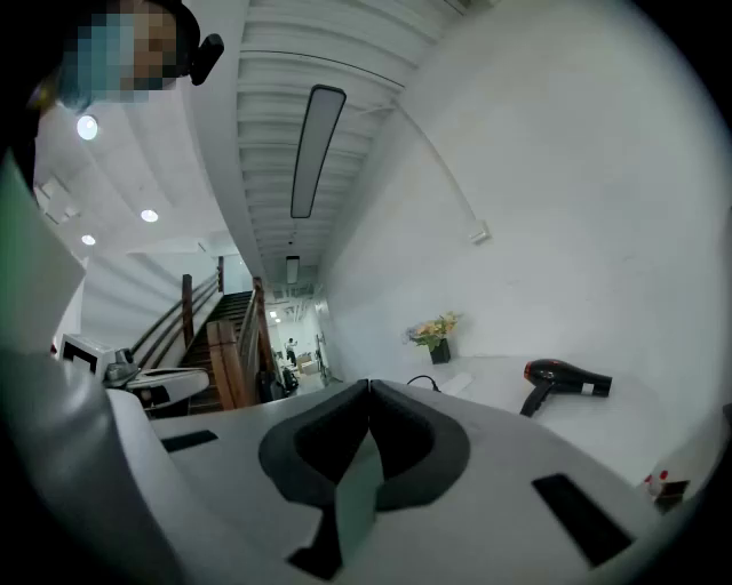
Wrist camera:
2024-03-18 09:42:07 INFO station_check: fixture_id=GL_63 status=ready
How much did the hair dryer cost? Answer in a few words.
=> Can't tell from the photo.
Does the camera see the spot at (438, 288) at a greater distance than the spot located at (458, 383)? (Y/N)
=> Y
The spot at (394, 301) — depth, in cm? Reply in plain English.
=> Approximately 145 centimetres.
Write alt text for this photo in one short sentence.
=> A fisheye view of a white room with a staircase, flowers and a black hair dryer on a white surface.
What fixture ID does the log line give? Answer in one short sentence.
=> The fixture ID is GL_63.
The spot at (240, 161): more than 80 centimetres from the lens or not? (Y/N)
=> Y
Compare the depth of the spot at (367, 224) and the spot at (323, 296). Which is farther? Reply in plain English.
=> The spot at (323, 296) is more distant.
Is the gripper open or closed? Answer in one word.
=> Closed
